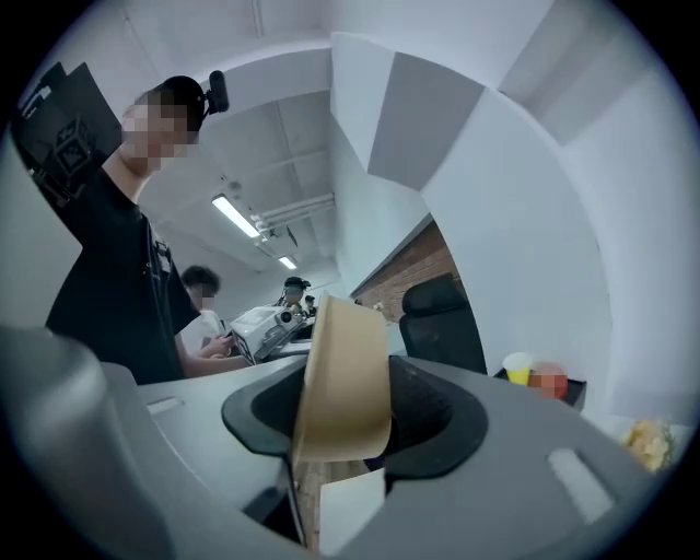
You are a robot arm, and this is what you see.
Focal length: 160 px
<question>Distance of the point at (243, 228) from the lens? Reply in plain English.</question>
<answer>It's 2.37 meters away.</answer>
<question>What's the depth of the point at (327, 230) in this frame? Reply in plain English.</question>
<answer>Its depth is about 3.71 meters.</answer>
<question>How far from the camera would you say the point at (393, 220) is? Reply in plain English.</question>
<answer>0.93 meters or so.</answer>
<question>What depth would a depth sensor at the camera report for the point at (301, 183)? Reply in plain English.</question>
<answer>Estimated at 2.23 meters.</answer>
<question>Checking: how far is the point at (269, 272) from my camera right now? Reply in plain English.</question>
<answer>The camera is 5.33 meters from the point at (269, 272).</answer>
<question>Is the point at (392, 317) less than 4.2 meters away from where the picture was taken?</question>
<answer>Yep</answer>
